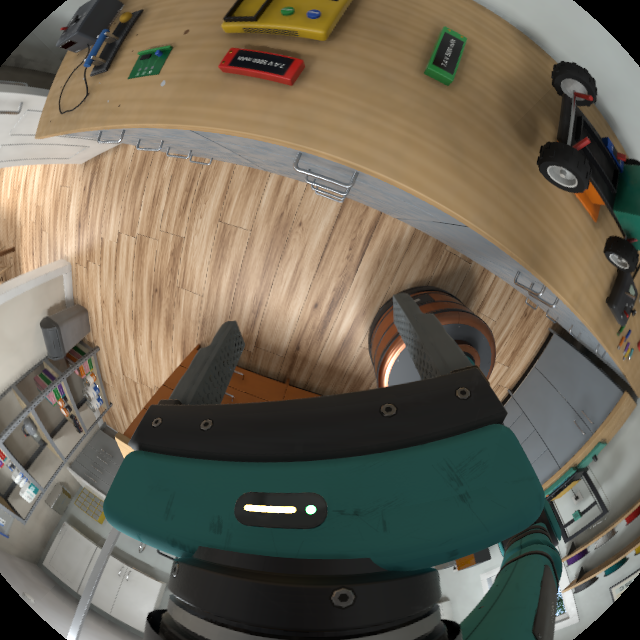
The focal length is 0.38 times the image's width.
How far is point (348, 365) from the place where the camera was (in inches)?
58.89

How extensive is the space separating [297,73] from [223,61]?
129mm

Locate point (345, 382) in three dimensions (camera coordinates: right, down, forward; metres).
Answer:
(0.165, 0.405, 1.552)

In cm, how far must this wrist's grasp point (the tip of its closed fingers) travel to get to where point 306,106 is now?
34.2

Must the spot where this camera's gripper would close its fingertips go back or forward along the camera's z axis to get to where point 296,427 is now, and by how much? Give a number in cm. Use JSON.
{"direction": "back", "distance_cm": 9.5}

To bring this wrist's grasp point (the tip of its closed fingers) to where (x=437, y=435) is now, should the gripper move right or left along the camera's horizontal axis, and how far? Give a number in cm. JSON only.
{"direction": "right", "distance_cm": 3.0}

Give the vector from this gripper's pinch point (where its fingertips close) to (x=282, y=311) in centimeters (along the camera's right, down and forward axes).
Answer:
(-20.8, -4.9, 121.9)

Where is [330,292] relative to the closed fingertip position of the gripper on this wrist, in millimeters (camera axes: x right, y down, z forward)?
(60, -148, 1157)

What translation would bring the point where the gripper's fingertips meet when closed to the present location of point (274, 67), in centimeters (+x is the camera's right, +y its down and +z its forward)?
(-6.4, -37.6, 6.9)

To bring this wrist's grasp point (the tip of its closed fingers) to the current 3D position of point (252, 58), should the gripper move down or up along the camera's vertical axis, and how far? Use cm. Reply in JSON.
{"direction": "up", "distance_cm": 40.3}

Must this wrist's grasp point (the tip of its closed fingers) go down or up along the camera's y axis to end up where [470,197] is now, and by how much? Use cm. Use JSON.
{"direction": "up", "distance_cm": 19.7}

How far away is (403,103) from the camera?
256 millimetres

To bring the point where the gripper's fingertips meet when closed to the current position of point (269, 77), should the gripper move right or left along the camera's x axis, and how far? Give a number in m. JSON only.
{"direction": "left", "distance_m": 0.073}

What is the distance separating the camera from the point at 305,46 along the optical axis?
0.710 feet

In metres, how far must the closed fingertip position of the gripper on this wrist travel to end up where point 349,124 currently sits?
0.32

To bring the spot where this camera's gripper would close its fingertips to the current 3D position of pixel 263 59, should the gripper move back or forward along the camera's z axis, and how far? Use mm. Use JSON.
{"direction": "forward", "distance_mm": 61}

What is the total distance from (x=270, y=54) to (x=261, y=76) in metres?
0.04

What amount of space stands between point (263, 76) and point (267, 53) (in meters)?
0.04

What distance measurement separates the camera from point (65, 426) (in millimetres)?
1440

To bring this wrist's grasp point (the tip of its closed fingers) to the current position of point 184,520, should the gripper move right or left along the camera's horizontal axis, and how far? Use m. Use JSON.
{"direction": "left", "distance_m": 0.026}
